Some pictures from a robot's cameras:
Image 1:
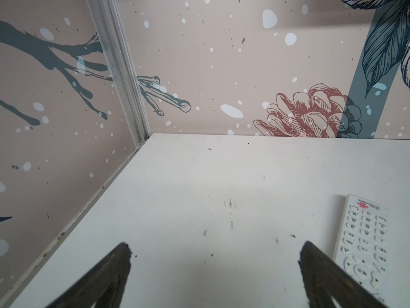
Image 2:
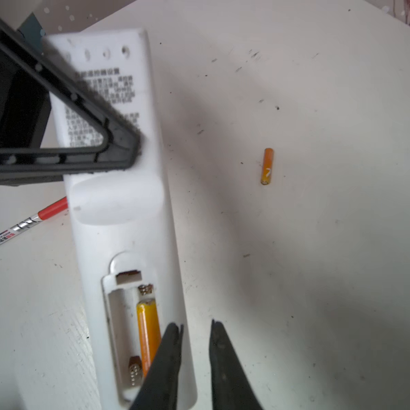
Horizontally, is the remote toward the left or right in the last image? left
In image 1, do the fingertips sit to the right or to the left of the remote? left
